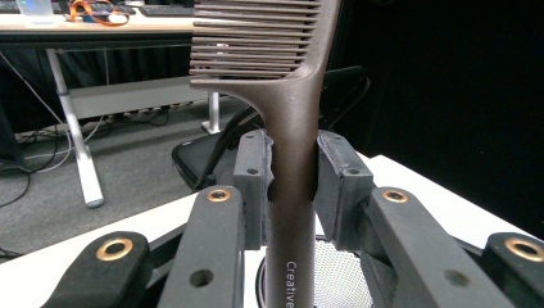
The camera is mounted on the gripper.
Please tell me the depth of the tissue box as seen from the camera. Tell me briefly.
I can't tell, because I don't see any tissue box.

